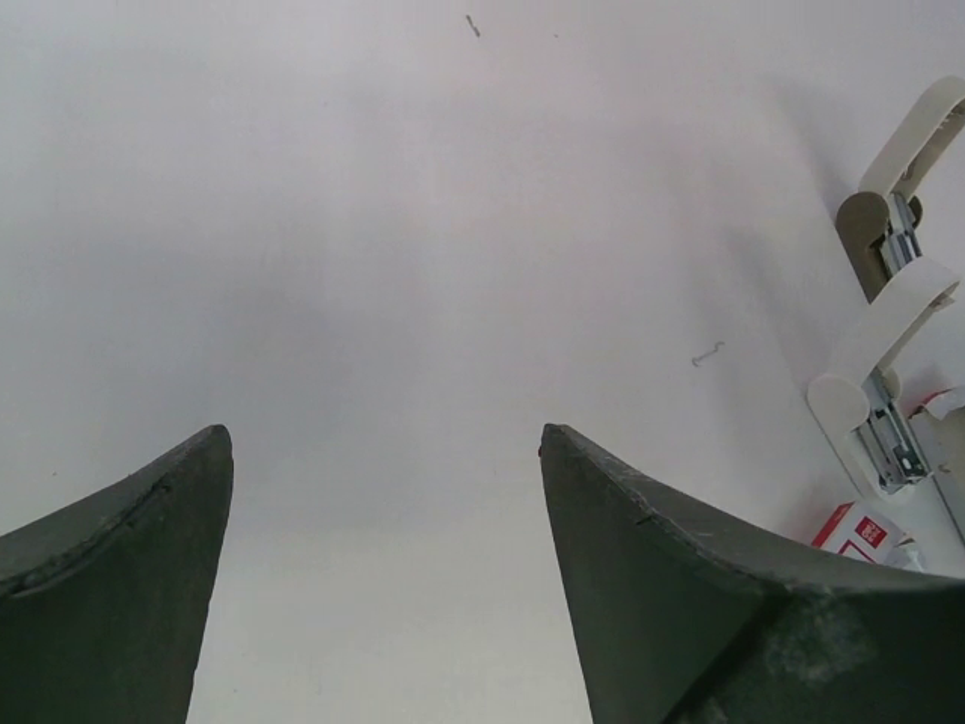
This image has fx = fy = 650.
Q1. How far apart sideways are the gripper tips and the red-and-white box seen at (x=858, y=534), and in what direction? Give it in cm.
A1. right by 19.1

Q2. 6 centimetres forward along the gripper axis — would that still leave it short of the red-and-white box seen at (x=858, y=534)? (yes/no)
A2. No

